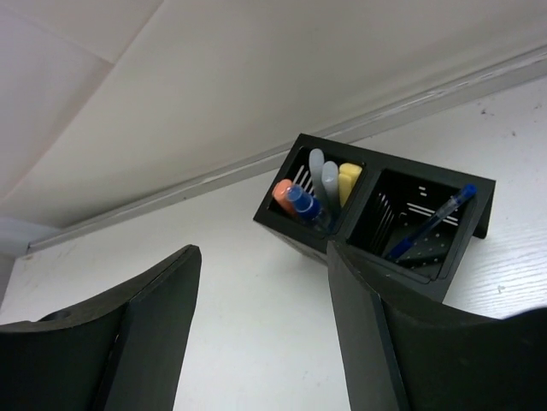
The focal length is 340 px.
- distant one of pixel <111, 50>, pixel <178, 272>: pixel <111, 50>
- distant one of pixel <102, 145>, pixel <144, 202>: pixel <144, 202>
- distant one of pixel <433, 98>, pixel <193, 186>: pixel <193, 186>
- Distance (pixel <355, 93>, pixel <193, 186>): 13 in
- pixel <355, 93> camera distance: 18 in
